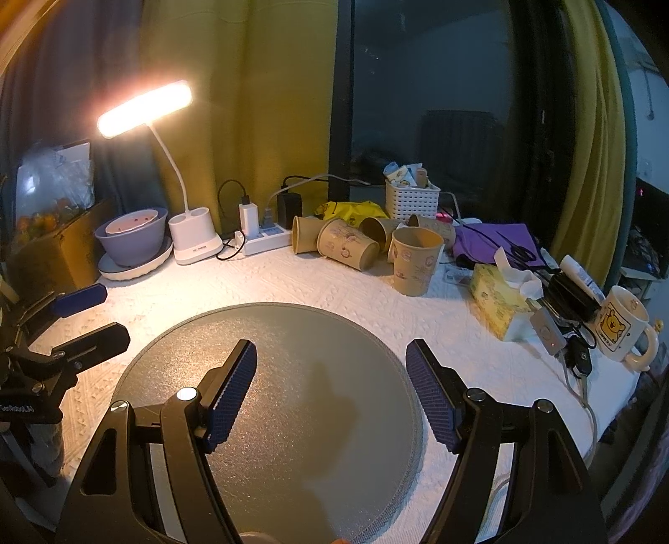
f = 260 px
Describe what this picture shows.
Black gripper jaws reach over a round grey mat on a white-covered table, with a lit desk lamp, a bowl, paper cups, a small basket, tissues, cables and a mug around the back and side, in front of yellow curtains and a dark window.
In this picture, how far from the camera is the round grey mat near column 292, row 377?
23.9 cm
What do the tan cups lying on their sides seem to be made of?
They seem to be made of paper.
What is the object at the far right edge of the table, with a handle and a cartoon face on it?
It is a white mug with a yellow cartoon bear on it.
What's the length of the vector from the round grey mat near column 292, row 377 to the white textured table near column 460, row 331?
21.1 cm
